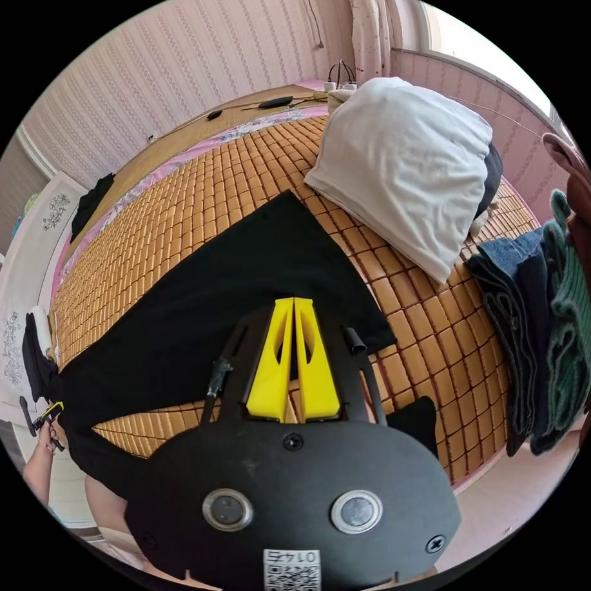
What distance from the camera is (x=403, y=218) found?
0.159 m

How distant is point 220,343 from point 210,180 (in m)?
0.349

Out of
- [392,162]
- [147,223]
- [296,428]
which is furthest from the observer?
[147,223]

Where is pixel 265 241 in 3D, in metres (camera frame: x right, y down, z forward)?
(-0.039, -0.070, 0.228)

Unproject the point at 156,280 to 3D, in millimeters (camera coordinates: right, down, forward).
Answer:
(-233, -27, 252)

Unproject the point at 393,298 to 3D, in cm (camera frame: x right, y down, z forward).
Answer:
(10.5, 0.2, 17.7)

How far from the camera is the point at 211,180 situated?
32.6 cm

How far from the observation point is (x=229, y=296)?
8.15 inches

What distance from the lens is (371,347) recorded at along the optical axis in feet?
0.535

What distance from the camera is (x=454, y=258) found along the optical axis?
15.0 centimetres

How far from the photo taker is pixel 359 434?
0.043 metres

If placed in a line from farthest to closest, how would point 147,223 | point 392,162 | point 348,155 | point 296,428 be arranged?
point 147,223 → point 348,155 → point 392,162 → point 296,428

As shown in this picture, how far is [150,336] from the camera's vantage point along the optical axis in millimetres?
209

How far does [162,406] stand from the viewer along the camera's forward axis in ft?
0.562

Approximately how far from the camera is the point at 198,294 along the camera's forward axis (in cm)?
21.6

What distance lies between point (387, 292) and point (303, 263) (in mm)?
98

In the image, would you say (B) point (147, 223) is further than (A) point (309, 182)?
Yes

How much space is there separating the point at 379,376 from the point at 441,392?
0.075 metres

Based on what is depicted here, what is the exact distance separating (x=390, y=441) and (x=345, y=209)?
246mm

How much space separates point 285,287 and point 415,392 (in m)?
0.176

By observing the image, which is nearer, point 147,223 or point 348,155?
point 348,155

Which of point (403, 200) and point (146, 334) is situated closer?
point (403, 200)

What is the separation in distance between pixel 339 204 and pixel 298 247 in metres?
0.088
